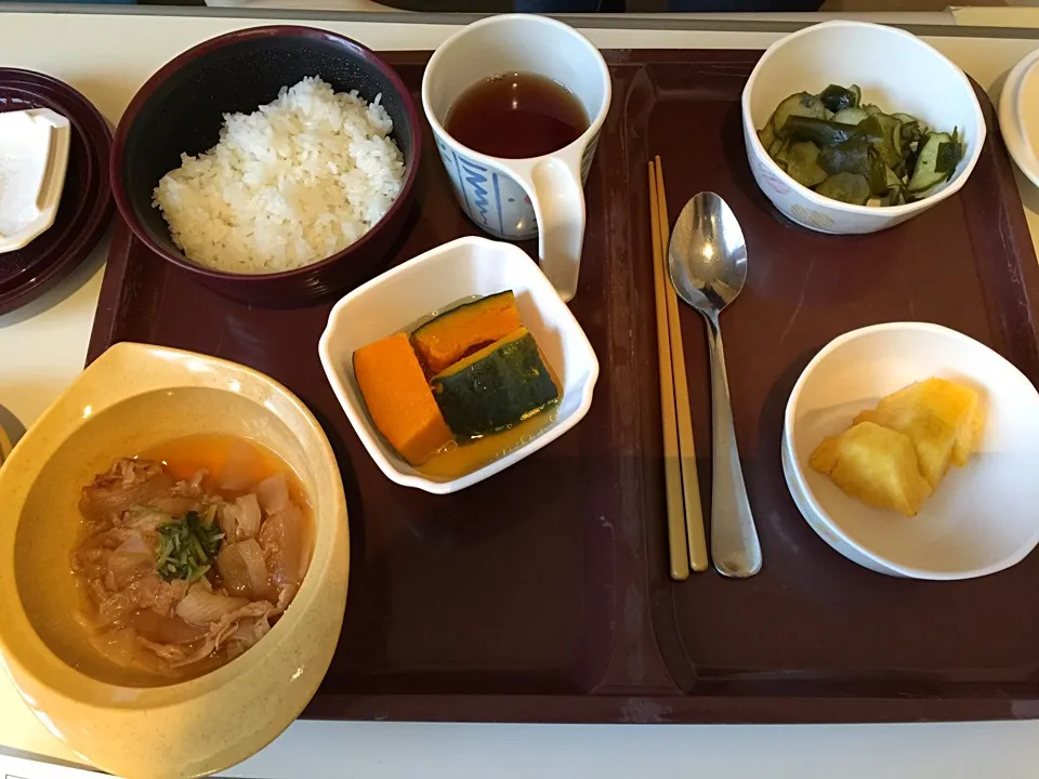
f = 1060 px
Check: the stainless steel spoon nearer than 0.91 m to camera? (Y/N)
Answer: Y.
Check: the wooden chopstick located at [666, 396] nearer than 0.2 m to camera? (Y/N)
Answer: N.
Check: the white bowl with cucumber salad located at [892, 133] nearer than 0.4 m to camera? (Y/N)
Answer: N.
